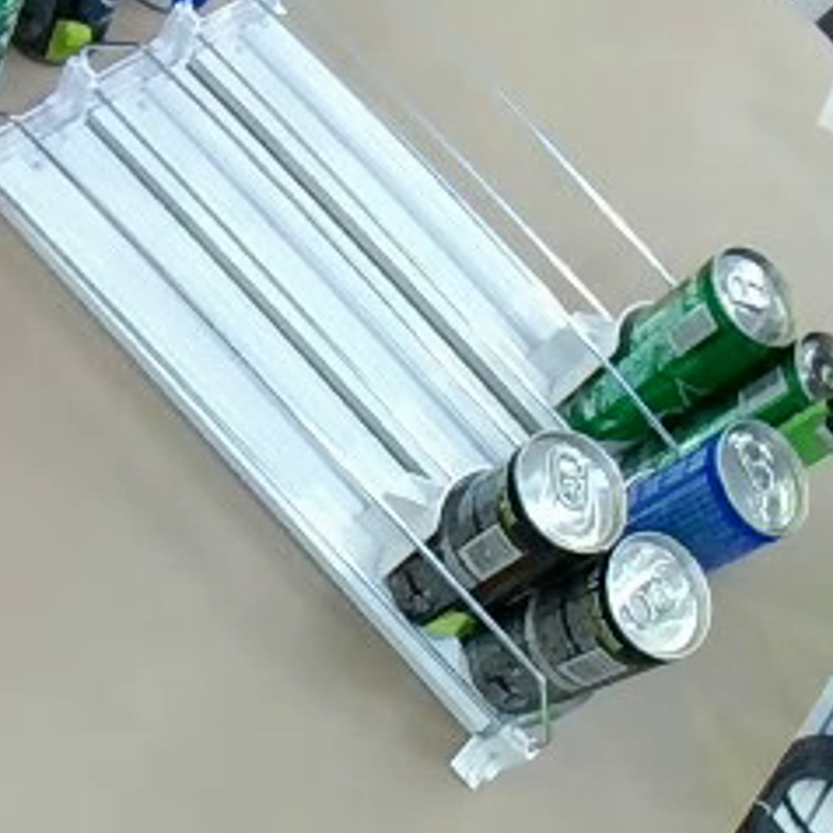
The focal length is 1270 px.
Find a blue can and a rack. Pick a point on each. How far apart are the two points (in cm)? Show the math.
Blue can: pixel (726, 495), depth ≈ 48.6 cm
Rack: pixel (330, 285), depth ≈ 61.4 cm
Gap in the image plane ≈ 18.8 cm
Depth gap = 61.4 - 48.6 = 12.8 cm
Distance = √(gap in the image plane² + depth gap²) = √(18.8² + 12.8²) = 22.7 cm
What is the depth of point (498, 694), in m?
0.56
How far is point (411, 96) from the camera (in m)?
0.69
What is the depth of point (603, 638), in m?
0.48
